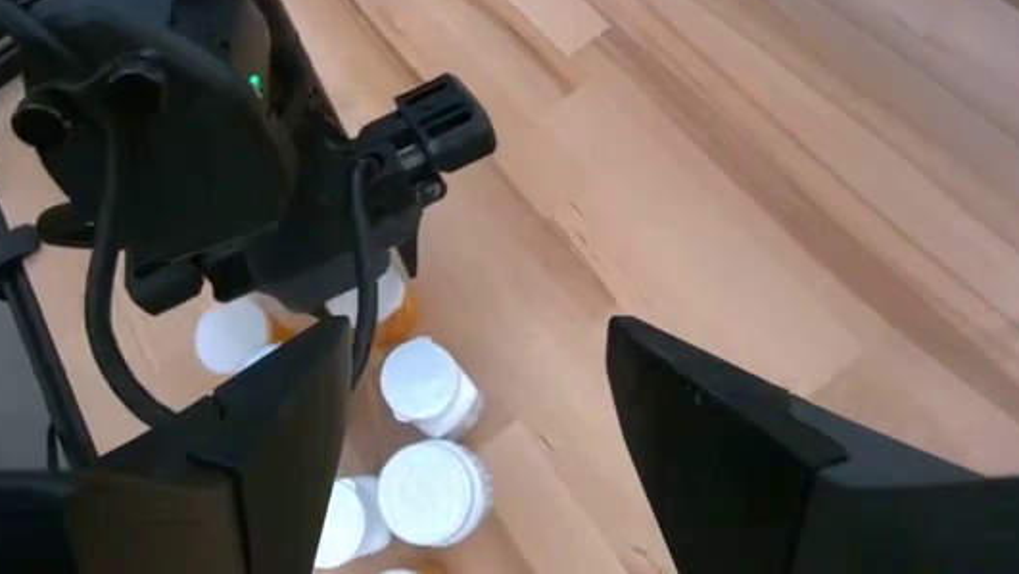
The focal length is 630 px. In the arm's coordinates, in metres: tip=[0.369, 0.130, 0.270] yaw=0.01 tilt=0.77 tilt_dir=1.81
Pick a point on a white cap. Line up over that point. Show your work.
White cap: pixel (233, 325)
Spot straight below the gripper: (550, 443)
Error right in the picture ≈ -0.172 m
Error up in the picture ≈ 0.063 m
Picture right, in the arm's axes = (cos(yaw), sin(yaw)) = (cos(0.01), sin(0.01)) = (1.000, 0.010)
Picture up, in the arm's axes = (-sin(yaw), cos(yaw)) = (-0.010, 1.000)
Move = error right * picture right + error up * picture up = -0.172 * (1.000, 0.010) + 0.063 * (-0.010, 1.000) = (-0.173, 0.061) m
Goal = tip + move = (0.369, 0.130) + (-0.173, 0.061) = (0.196, 0.191) m
Length of the move = sqrt((-0.173)^2 + 0.061^2) = 0.183 m
Lined up before the move (within 0.02 m)? 0.183 >= 0.02, so no
